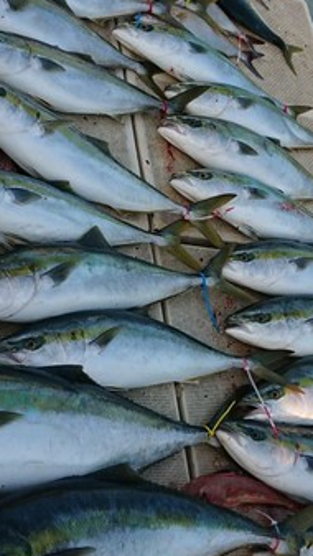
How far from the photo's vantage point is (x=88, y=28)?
9.47 feet

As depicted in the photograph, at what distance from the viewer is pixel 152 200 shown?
267 cm

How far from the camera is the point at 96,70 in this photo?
2756 mm

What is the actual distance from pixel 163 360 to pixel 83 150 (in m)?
0.81

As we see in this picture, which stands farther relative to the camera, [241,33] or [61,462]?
[241,33]

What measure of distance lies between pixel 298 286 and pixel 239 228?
35cm

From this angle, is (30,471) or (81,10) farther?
(81,10)

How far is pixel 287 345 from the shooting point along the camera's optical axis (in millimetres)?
2762

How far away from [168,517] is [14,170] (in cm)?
129

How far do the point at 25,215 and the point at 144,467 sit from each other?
870 millimetres

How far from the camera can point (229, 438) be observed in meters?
2.37

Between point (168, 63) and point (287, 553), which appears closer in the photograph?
point (287, 553)

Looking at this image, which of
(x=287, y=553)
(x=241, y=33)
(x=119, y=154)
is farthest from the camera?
(x=241, y=33)

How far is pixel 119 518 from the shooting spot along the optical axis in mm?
1826

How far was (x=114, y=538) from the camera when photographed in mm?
1799

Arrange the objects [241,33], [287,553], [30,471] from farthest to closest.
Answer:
[241,33] → [287,553] → [30,471]

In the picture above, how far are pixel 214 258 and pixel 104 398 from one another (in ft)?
2.76

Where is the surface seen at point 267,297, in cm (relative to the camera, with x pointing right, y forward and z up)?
(46, 291, -8)

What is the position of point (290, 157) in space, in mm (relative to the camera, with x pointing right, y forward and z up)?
(637, 3322, 575)

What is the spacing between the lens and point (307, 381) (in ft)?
8.77

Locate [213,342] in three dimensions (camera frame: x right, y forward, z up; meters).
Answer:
(0.21, 2.66, -0.24)

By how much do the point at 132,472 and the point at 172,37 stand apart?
2.02 m

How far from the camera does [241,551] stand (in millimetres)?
2316
